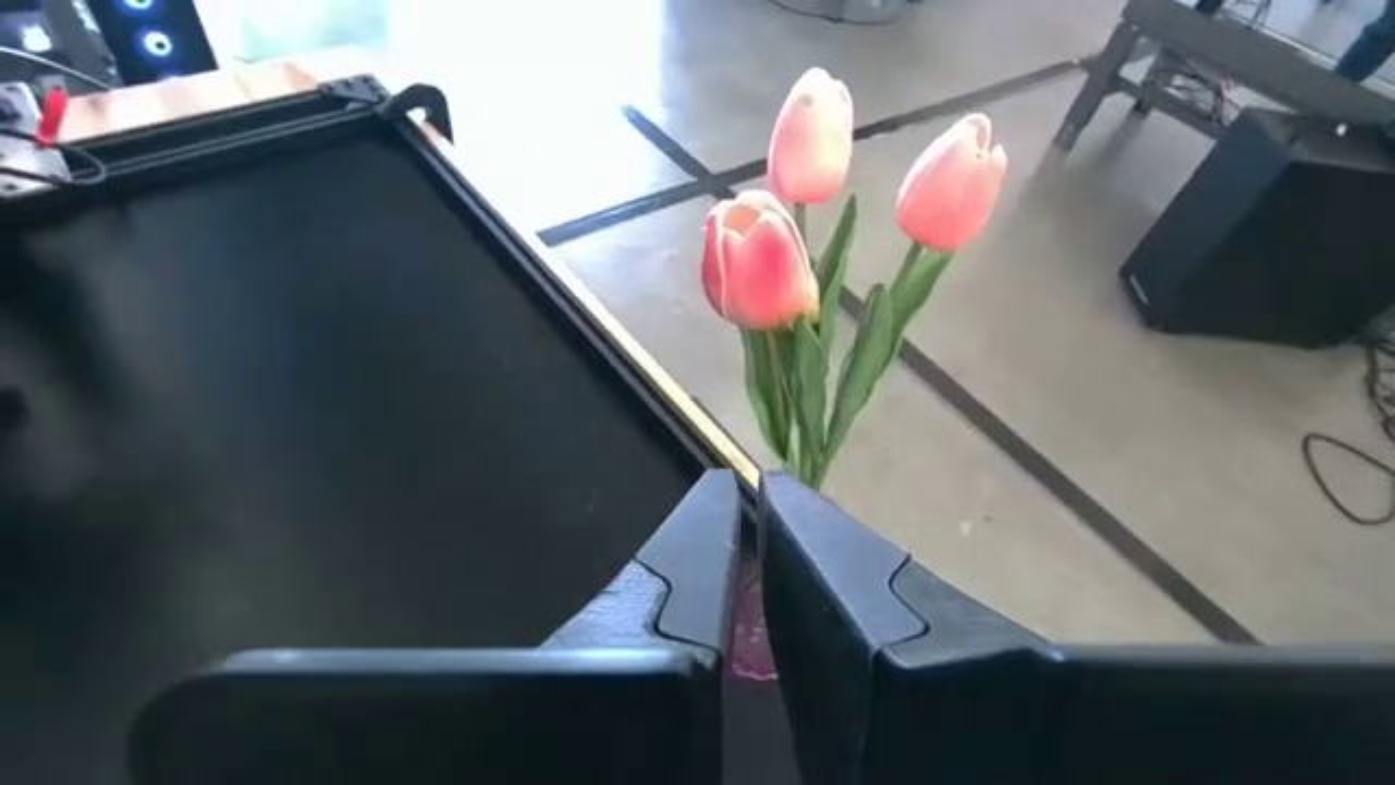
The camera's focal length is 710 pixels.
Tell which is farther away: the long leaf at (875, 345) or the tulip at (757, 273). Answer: The long leaf.
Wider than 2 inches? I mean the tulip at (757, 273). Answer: No.
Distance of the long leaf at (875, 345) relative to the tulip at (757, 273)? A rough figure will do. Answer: 4 inches.
